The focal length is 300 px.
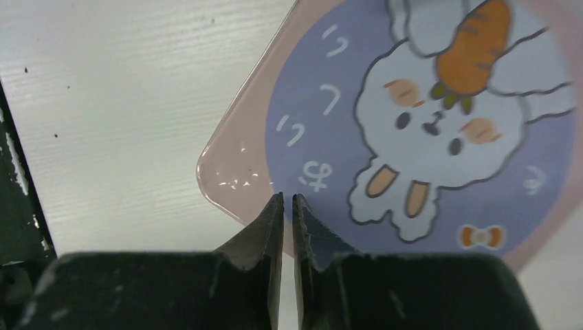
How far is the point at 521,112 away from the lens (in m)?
0.150

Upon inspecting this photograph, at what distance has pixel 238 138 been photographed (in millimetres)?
157

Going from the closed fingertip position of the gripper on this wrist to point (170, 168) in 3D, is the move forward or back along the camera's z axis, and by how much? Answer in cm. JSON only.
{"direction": "forward", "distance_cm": 6.9}

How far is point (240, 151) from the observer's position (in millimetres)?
158

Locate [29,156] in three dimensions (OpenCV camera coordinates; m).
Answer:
(-0.195, -0.007, 0.220)

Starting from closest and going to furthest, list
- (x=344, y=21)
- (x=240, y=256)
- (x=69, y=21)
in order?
(x=240, y=256) < (x=344, y=21) < (x=69, y=21)

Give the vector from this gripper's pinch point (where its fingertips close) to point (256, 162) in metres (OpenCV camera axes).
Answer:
(-0.016, -0.019, 0.009)

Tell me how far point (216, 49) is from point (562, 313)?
32.6 cm

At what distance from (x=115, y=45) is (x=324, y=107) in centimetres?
16.0

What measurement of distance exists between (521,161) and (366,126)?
0.269ft

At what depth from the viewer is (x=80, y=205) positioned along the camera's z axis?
0.738 feet

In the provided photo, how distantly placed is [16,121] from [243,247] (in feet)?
0.784

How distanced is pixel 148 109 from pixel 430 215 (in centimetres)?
19.7

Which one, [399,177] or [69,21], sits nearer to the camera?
[399,177]

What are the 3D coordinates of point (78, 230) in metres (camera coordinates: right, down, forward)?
(-0.163, 0.050, 0.228)

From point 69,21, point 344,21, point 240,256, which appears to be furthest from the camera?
point 69,21

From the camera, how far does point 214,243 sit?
0.742ft

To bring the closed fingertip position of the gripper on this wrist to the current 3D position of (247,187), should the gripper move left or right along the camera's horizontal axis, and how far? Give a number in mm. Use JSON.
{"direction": "left", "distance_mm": 21}

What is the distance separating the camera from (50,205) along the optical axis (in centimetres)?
22.5

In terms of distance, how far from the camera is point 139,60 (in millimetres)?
209

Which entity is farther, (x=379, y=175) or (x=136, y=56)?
(x=136, y=56)

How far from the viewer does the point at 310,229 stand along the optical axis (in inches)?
3.81

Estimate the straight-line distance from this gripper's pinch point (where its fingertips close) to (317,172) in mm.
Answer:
22

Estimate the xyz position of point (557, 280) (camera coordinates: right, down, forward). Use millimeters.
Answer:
(203, 86, 224)

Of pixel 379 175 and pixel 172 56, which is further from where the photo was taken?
pixel 172 56

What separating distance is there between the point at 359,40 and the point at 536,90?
0.306ft

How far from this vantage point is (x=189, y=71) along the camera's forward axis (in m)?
0.209
